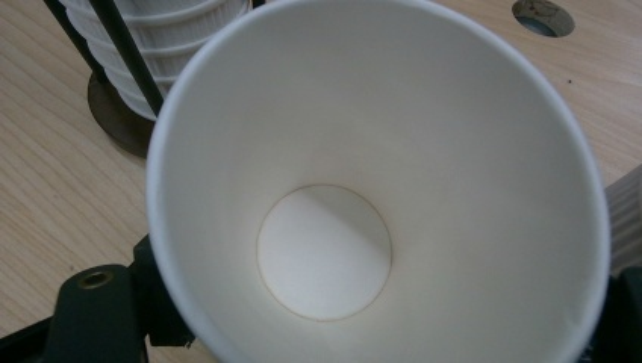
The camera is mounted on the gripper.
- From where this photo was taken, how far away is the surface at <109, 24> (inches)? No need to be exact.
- 4 in
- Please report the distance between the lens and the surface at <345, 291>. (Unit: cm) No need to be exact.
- 12 cm
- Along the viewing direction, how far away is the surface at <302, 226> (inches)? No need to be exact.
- 5 in
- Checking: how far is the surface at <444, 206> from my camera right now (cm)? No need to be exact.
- 10 cm
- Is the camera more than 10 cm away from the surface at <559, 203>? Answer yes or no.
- no
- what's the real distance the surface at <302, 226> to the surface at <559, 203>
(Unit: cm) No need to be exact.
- 9 cm
